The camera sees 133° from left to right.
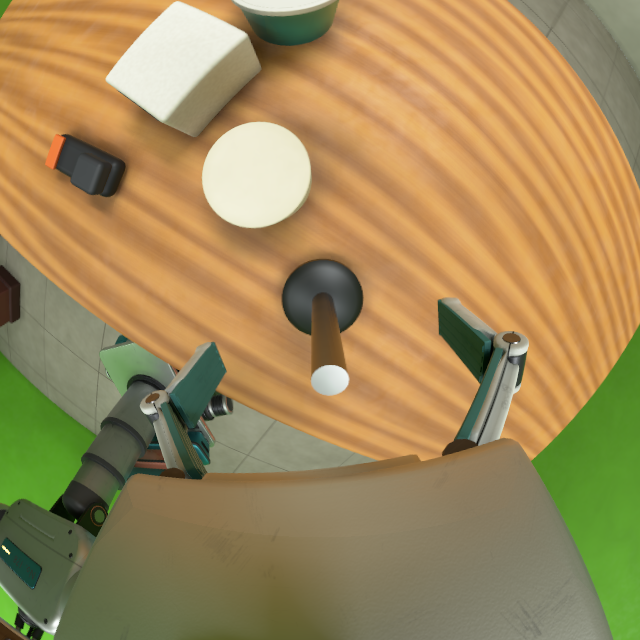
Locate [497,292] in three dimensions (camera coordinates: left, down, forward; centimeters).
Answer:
(-26.5, -4.1, 35.3)

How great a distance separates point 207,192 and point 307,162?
3.66 inches

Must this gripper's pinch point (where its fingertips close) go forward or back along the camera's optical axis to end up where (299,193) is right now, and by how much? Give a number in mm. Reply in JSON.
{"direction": "forward", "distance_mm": 49}

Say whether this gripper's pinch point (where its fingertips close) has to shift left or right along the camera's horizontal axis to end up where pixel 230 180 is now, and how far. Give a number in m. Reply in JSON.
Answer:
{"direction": "left", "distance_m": 0.082}

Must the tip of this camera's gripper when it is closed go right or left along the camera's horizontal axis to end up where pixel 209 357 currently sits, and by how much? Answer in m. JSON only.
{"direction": "left", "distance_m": 0.073}

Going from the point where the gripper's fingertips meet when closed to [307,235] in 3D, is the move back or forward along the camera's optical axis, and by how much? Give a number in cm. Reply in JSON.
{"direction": "forward", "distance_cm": 14.8}

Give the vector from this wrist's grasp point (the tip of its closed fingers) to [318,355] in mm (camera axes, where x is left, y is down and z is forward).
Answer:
(5, 14, 26)

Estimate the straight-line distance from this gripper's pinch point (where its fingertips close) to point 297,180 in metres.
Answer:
0.139

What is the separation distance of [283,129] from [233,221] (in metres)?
0.094

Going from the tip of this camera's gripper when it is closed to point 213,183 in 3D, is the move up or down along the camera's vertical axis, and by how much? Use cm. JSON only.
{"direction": "up", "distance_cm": 13.2}

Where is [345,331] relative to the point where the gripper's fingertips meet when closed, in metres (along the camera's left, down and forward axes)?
(-0.031, 0.004, 0.201)

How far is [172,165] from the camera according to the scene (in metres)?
0.275

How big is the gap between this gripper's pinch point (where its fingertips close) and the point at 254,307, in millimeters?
206

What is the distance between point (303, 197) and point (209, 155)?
0.096 metres

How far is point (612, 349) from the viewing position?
41.6cm

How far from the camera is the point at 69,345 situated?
135.8cm

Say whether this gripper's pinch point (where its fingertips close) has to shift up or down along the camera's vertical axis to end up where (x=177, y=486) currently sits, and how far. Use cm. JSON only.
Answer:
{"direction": "down", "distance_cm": 2.7}

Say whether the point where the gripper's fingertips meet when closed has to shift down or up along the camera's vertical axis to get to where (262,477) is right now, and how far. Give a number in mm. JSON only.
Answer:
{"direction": "down", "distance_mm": 26}

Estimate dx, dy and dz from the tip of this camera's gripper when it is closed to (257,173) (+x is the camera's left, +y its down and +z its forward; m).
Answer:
(0.057, -0.137, 0.038)

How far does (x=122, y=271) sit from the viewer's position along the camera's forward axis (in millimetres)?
327
